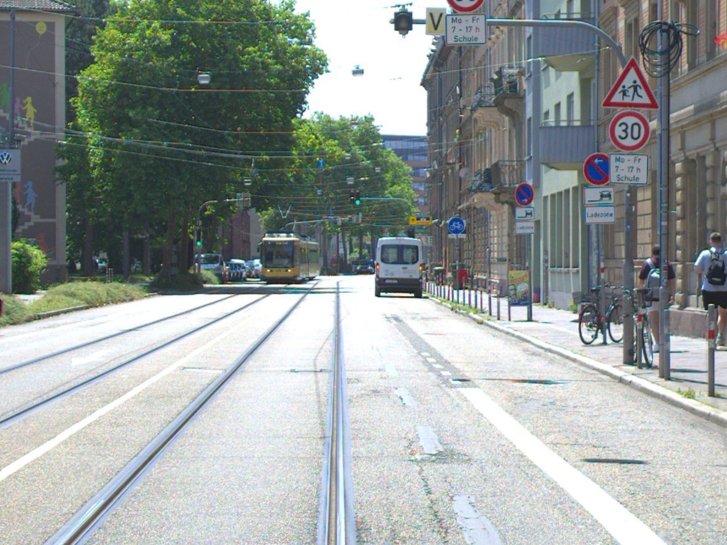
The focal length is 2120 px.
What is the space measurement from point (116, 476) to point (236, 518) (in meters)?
2.44

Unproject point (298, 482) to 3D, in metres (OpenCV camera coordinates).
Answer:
(-0.43, 1.41, 14.30)

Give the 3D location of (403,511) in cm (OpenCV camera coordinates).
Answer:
(24, 141, 1258)

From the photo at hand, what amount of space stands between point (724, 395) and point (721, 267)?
11437 millimetres

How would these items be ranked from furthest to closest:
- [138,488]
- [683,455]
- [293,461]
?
[683,455] → [293,461] → [138,488]

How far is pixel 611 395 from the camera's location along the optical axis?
24.4 m

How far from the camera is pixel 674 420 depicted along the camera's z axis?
20.6 m

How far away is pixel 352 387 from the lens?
81.4 ft

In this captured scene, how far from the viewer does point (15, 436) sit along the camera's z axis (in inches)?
687

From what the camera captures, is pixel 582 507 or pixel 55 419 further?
pixel 55 419

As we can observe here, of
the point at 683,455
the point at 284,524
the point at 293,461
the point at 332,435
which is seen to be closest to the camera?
the point at 284,524

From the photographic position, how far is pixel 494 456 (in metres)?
16.2

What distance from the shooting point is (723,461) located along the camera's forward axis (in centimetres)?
1632

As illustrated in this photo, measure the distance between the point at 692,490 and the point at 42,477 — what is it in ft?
14.3

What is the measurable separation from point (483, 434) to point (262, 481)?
180 inches

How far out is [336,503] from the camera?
1294 centimetres

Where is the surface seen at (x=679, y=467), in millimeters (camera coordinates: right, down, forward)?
(2353, 1442, 15713)

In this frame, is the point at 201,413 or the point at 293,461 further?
the point at 201,413

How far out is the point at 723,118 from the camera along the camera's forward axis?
38.3m

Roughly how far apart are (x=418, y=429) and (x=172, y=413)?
271 cm

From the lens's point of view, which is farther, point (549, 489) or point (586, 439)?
point (586, 439)

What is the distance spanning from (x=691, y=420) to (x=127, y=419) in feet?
18.1

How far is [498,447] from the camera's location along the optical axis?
17.2 metres
